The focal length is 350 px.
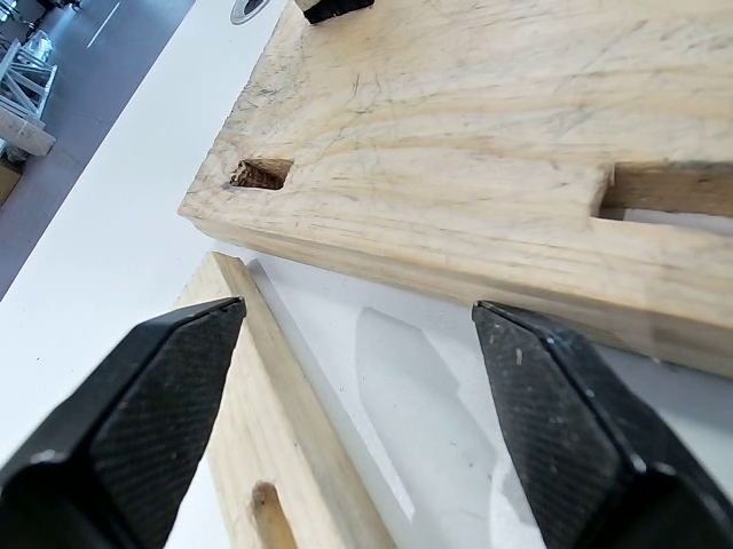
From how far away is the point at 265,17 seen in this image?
25.6 cm

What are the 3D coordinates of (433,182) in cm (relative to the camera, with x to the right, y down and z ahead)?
(1.9, -3.1, 9.8)

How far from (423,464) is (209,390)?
2.42 inches

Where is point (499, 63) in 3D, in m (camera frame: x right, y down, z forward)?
(0.039, -0.066, 0.101)

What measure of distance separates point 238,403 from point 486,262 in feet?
0.29

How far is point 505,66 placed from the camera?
99mm

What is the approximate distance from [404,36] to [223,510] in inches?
6.67

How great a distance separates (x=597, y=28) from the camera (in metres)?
0.09

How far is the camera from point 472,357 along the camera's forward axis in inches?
4.05

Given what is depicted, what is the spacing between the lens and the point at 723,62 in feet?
0.23

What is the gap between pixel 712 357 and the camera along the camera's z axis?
69mm

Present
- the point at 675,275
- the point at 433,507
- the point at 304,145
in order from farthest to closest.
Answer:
the point at 304,145 → the point at 433,507 → the point at 675,275

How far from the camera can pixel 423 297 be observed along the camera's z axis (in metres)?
0.12

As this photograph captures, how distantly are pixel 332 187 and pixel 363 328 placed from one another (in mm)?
51

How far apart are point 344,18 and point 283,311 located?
13.1 cm

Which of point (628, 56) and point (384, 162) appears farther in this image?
point (384, 162)

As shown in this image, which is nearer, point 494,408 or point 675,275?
point 675,275

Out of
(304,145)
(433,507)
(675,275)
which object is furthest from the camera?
(304,145)

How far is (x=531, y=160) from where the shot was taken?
0.09 metres

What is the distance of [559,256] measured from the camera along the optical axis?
75 mm

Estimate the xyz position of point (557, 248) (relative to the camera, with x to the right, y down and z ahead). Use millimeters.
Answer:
(42, -10, 76)

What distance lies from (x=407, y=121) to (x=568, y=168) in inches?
2.07

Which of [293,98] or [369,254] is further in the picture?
[293,98]
